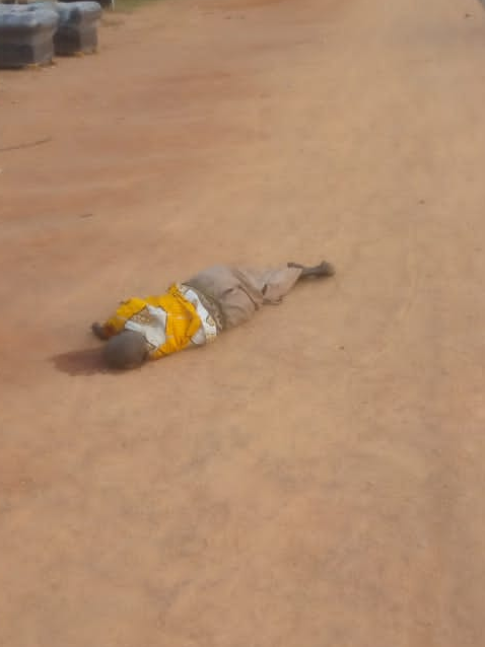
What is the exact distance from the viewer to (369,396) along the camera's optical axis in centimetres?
518

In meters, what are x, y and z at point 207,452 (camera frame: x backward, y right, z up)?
(-4.69, -0.14, -0.53)

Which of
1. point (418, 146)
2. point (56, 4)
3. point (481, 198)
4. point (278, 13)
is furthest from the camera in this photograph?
point (278, 13)

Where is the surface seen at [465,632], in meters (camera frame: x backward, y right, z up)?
(-3.50, 0.68, -0.94)

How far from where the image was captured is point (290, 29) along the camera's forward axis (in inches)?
905

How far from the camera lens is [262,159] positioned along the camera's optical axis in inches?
402

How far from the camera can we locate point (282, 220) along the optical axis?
26.4 ft

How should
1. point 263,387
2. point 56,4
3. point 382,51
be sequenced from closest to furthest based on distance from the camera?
1. point 263,387
2. point 382,51
3. point 56,4

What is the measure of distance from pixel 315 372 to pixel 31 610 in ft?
7.19

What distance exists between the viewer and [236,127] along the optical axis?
39.4 ft

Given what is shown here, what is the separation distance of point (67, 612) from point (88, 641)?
7.1 inches

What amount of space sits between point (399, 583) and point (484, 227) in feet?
14.4

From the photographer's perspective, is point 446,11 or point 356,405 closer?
point 356,405

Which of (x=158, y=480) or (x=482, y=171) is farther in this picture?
(x=482, y=171)

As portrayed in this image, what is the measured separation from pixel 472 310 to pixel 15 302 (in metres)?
2.57

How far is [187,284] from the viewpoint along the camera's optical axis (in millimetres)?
6068

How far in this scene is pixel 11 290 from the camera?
687 centimetres

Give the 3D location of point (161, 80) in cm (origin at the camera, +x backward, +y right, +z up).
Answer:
(-1660, -116, 346)

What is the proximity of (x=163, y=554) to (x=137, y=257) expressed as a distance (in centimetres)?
366

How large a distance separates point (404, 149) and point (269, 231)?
3020 millimetres

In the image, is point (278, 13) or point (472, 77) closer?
point (472, 77)

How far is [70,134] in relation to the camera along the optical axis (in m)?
12.5

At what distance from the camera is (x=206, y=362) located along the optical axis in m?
5.63
